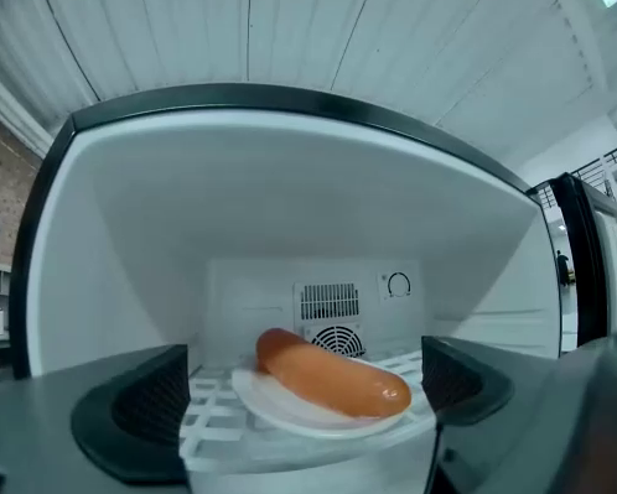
What's the distance to the spot at (442,266) from the camera position? In m, please. Round it.
0.26 m.
Where along the depth axis is the dial @ (398,286), counting from the camera? In m, please. Round it.
0.28 m.
0.13 m: is the fan grille @ (330,305) farther than that from the camera? True or false?
True.
How much is the distance from the fan grille @ (330,305) to the dial @ (398,286)? In m, please. Round it.
0.12 m.
Camera-to-spot at (389,263) range? In m, please. Round it.
0.29 m.
how far away is the spot at (442,266) from the spot at (270,259)
In m, please. Round it.
0.26 m.
